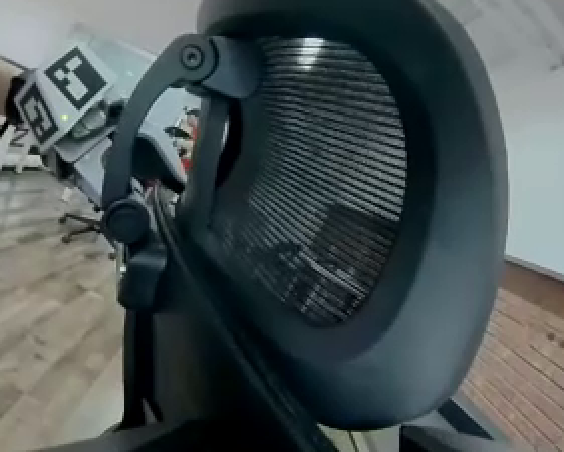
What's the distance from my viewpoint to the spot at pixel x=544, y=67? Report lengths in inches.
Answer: approximately 57.2 inches
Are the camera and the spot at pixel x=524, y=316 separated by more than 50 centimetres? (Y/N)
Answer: Y
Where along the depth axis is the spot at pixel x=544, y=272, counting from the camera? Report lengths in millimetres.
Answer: approximately 960 millimetres
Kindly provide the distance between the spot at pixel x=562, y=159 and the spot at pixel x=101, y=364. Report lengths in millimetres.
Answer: approximately 2289 millimetres
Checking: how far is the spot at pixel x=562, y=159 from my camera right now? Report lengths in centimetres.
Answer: approximately 107.8 centimetres
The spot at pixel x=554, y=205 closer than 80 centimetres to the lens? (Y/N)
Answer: N
